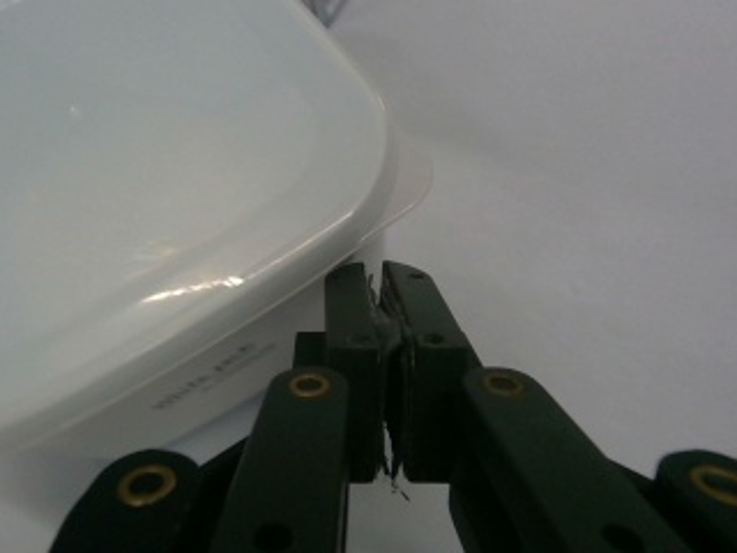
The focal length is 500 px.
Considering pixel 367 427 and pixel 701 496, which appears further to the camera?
pixel 367 427

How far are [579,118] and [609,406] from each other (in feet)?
0.330

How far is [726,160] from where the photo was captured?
173 mm

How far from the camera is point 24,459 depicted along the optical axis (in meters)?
0.137

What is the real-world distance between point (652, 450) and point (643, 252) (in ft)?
0.191

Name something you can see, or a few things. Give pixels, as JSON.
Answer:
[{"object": "container", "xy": [95, 208]}]

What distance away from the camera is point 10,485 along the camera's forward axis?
0.452ft

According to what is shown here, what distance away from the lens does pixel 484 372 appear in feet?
0.252

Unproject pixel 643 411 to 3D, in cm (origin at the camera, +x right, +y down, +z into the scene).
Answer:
(7.3, 3.6, 13.9)

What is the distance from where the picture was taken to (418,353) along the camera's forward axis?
79mm

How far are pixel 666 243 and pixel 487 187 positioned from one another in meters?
0.056

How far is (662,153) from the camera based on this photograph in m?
0.175

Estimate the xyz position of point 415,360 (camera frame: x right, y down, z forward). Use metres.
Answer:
(0.007, 0.013, 0.079)

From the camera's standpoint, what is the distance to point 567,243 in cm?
16.0

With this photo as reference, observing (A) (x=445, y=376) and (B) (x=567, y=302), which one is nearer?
(A) (x=445, y=376)

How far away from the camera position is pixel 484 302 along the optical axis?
0.153 metres

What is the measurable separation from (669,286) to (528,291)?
4.0 cm

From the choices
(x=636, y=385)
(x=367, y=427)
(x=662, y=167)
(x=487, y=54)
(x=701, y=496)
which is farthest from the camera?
(x=487, y=54)
